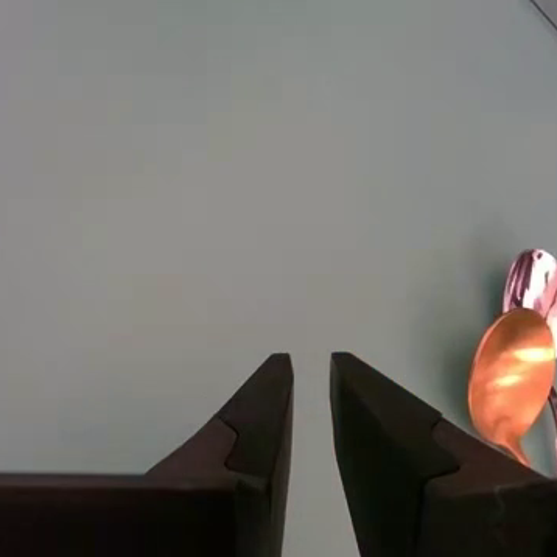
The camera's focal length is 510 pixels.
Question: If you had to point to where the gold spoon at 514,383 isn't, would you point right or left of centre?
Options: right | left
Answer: left

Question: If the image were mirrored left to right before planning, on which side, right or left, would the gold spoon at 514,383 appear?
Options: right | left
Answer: left

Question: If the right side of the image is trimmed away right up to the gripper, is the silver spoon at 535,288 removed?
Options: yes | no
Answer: yes

